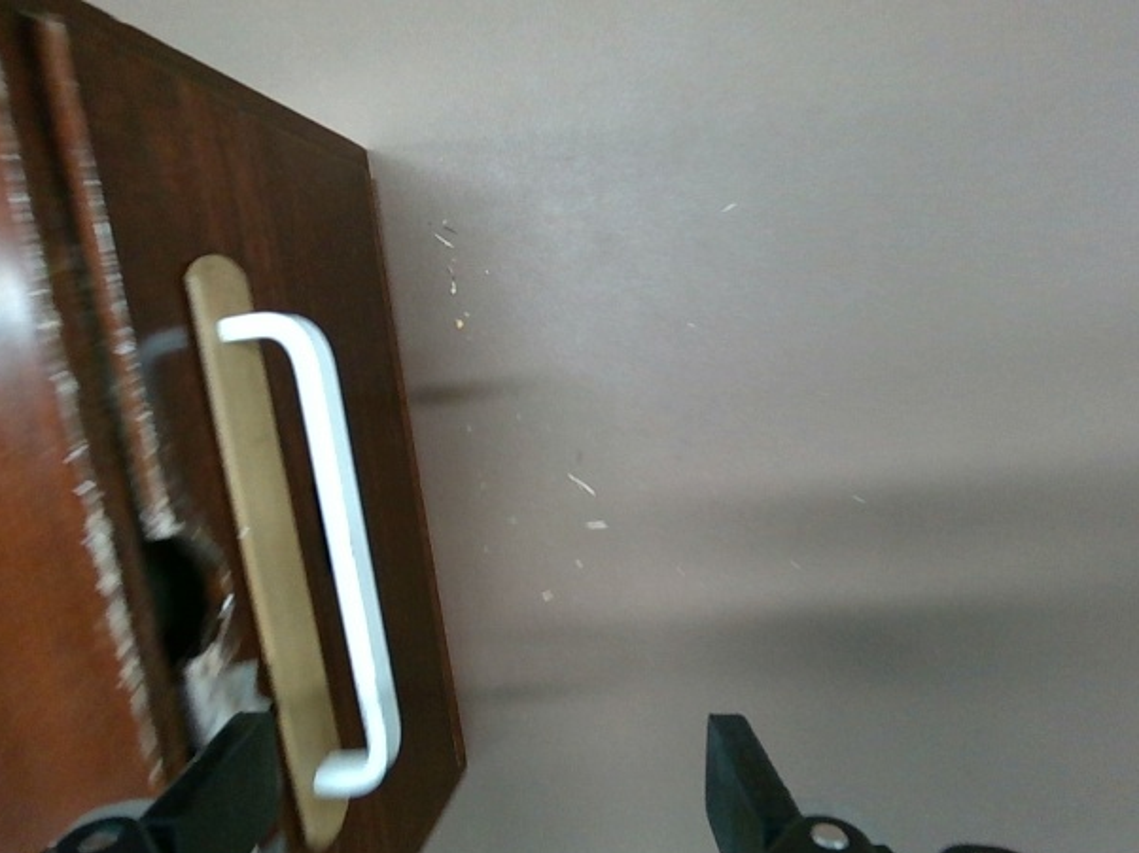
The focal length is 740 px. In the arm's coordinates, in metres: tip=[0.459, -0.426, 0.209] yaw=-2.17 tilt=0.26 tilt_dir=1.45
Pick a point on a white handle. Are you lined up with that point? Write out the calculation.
White handle: pixel (350, 774)
Going straight down, the gripper lands at: (617, 497)
Offset right in the picture ≈ -0.069 m
Offset up in the picture ≈ -0.057 m
Picture right, in the arm's axes = (cos(yaw), sin(yaw)) = (cos(-2.17), sin(-2.17)) = (-0.564, -0.826)
Picture up, in the arm's axes = (-sin(yaw), cos(yaw)) = (0.826, -0.564)
Move = offset right × picture right + offset up × picture up = -0.069 × (-0.564, -0.826) + (-0.057) × (0.826, -0.564) = (-0.008, 0.089) m
Target = tip + move = (0.459, -0.426) + (-0.008, 0.089) = (0.451, -0.337) m
Distance to move = √((-0.008)² + 0.089²) = 0.089 m
Lined up (within 0.02 m)? 0.089 ≥ 0.02, so no
